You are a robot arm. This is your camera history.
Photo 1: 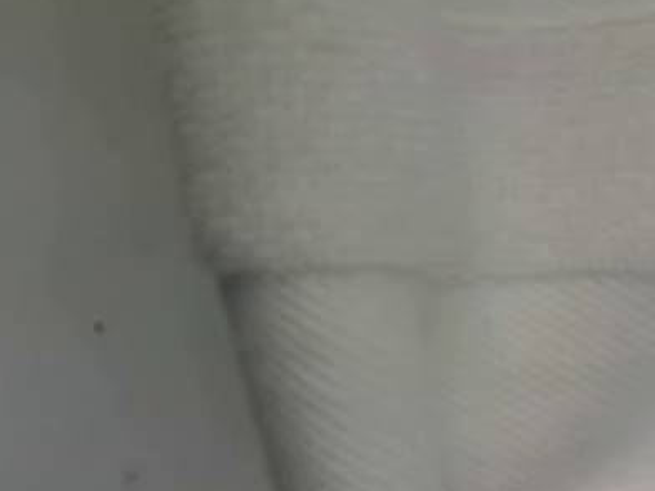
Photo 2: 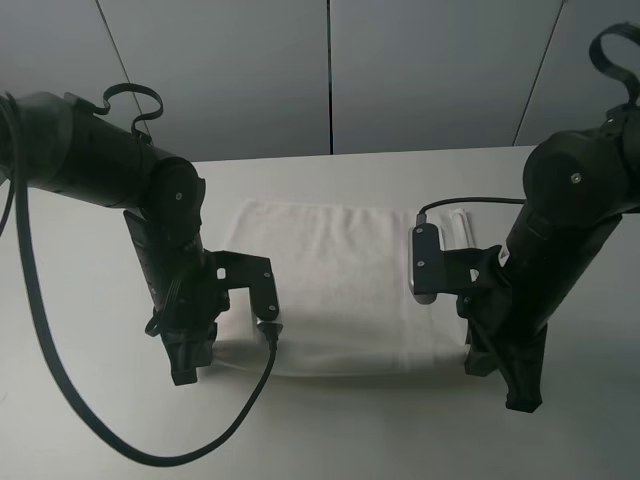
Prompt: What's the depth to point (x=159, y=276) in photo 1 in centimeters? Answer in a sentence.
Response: That's 15.8 cm.

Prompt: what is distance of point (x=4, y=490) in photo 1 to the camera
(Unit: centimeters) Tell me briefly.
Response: About 17.0 cm.

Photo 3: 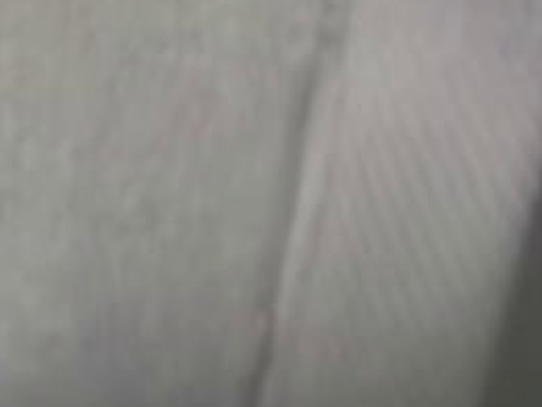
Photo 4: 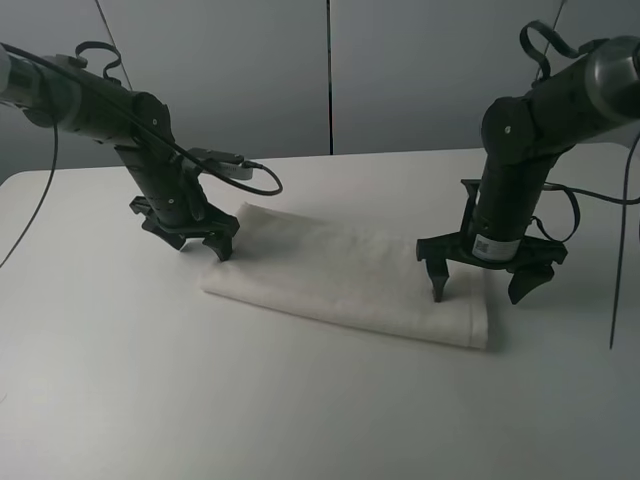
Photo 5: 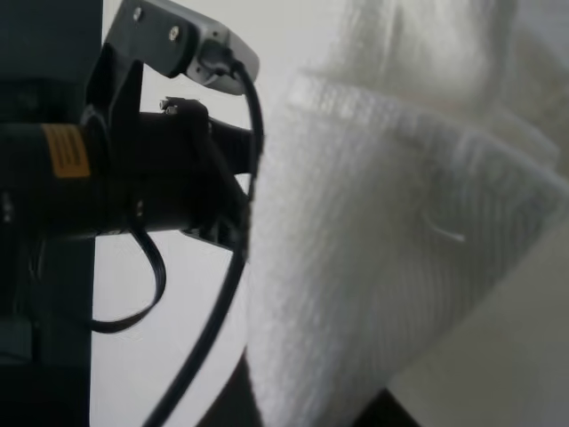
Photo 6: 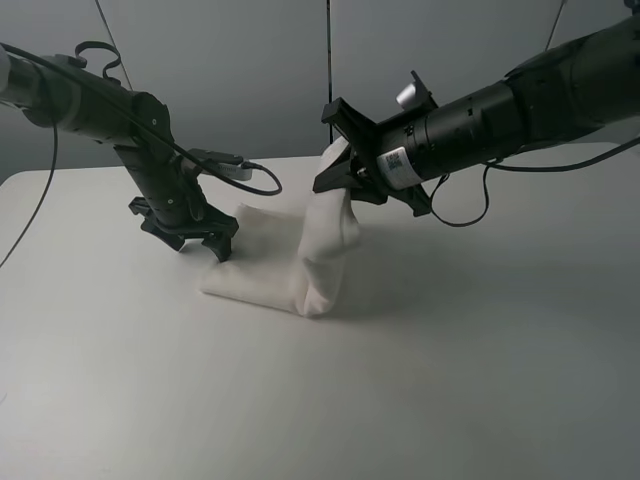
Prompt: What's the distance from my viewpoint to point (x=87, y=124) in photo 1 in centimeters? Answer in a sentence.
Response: It's roughly 15.3 cm from the lens.

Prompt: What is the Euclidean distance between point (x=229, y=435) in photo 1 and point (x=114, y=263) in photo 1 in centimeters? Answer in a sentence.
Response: That's roughly 3.4 cm.

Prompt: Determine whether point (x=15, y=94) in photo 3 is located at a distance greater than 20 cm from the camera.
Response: No.

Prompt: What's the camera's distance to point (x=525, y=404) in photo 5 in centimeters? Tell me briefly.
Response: About 24.4 cm.

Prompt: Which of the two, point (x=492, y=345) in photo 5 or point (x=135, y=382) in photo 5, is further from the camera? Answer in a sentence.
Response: Point (x=135, y=382) in photo 5 is the more distant one.

